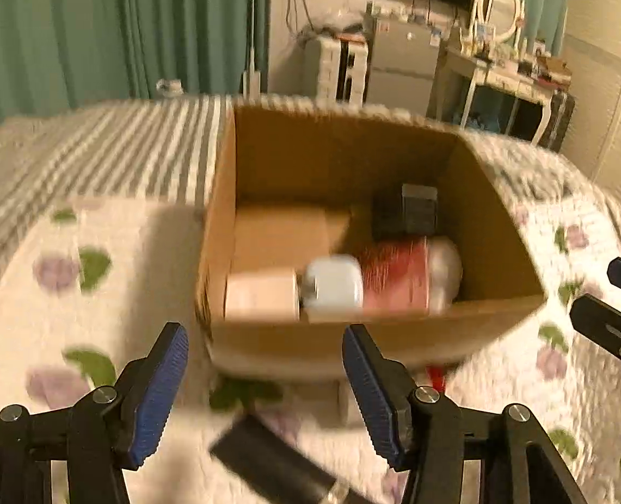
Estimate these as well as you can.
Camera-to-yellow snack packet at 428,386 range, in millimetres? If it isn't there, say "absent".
absent

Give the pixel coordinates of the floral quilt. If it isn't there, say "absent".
4,335

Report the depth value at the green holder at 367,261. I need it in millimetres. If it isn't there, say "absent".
absent

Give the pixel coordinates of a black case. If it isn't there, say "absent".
303,479

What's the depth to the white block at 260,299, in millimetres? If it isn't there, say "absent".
Close to 237 mm.

